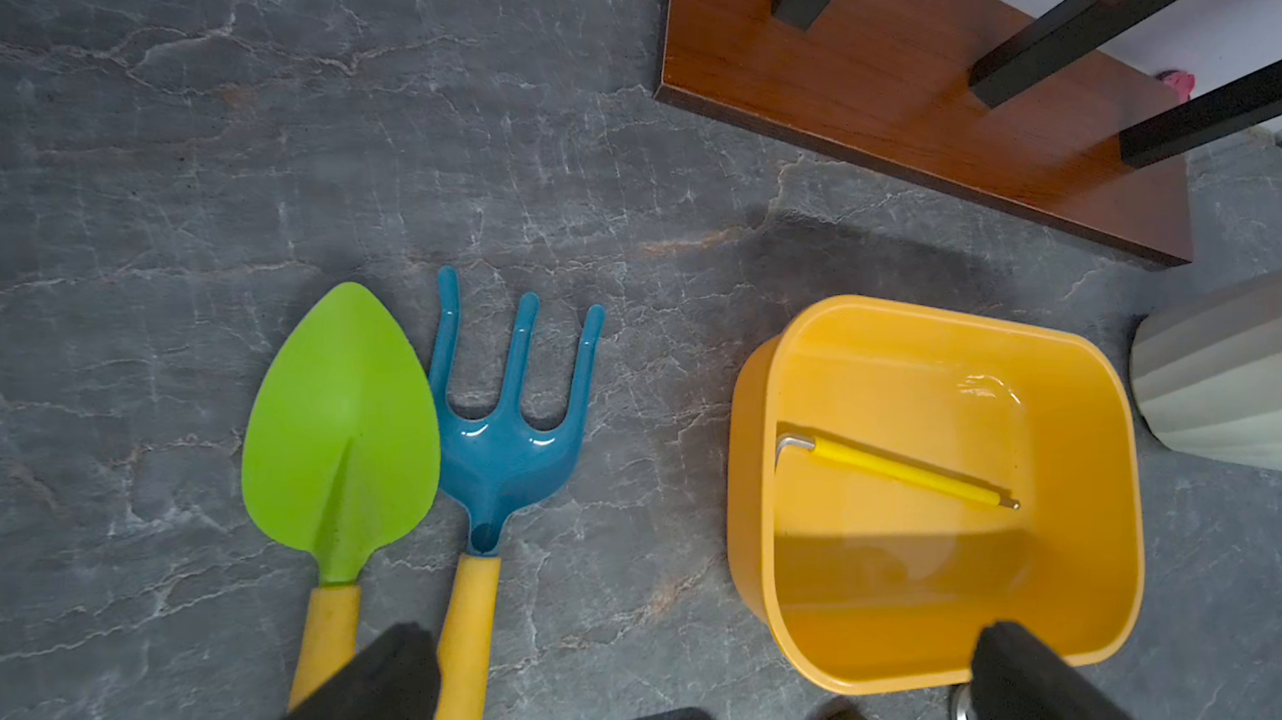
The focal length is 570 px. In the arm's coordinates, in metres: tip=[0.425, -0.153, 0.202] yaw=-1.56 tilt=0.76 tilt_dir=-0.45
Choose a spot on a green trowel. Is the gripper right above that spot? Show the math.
Green trowel: at (344, 449)
Where the gripper would land: (538, 528)
Gap right in the picture: about -0.081 m
Gap up in the picture: about 0.034 m
Picture right, in the arm's axes = (cos(yaw), sin(yaw)) = (cos(-1.56), sin(-1.56)) = (0.011, -1.000)
Picture up, in the arm's axes = (-sin(yaw), cos(yaw)) = (1.000, 0.011)
Move = gap right * picture right + gap up * picture up = -0.081 * (0.011, -1.000) + 0.034 * (1.000, 0.011) = (0.033, 0.081) m
New position = tip + move = (0.425, -0.153) + (0.033, 0.081) = (0.458, -0.072) m
Distance to move = sqrt(0.033^2 + 0.081^2) = 0.087 m
Lined up (within 0.02 m)? 0.087 >= 0.02, so no
